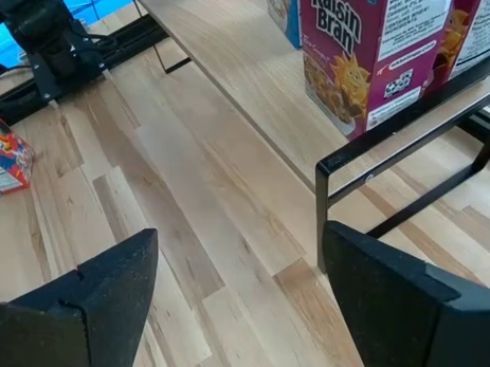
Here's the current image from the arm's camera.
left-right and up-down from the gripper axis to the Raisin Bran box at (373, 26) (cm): 6.5 to the right and 6.5 up
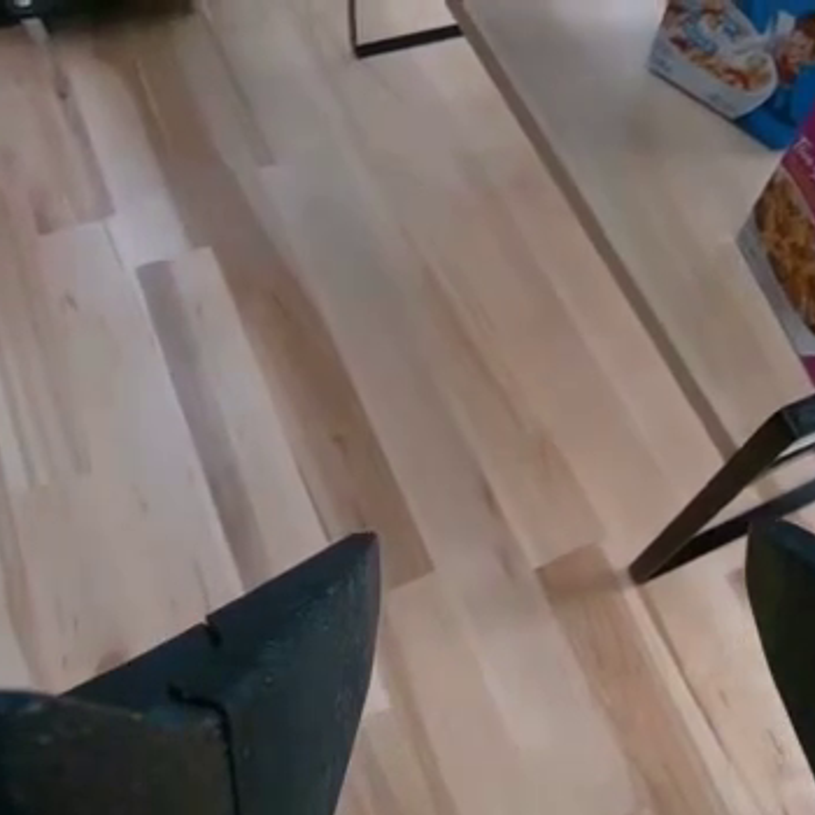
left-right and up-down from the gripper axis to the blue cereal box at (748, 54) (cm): 9.0 to the right and 8.7 up
